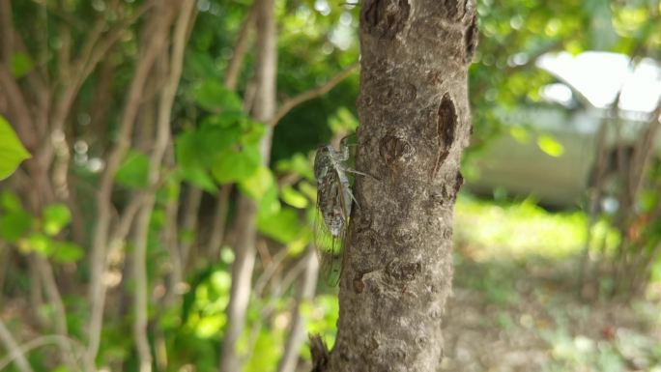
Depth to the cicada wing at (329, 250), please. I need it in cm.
Approximately 38.0 cm
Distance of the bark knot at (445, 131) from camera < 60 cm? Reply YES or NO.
YES
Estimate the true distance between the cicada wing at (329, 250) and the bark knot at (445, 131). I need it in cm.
Approximately 8.7 cm
